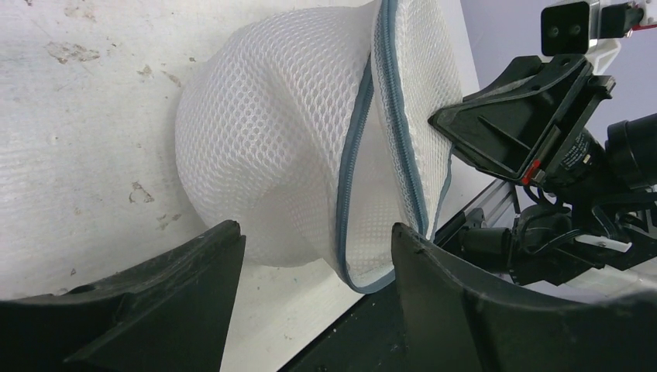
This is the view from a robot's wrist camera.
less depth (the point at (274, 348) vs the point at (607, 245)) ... The point at (274, 348).
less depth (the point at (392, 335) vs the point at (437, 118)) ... The point at (437, 118).
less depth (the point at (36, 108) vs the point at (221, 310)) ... The point at (221, 310).
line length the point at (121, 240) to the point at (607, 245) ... 399 mm.
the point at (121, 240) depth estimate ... 178 mm.
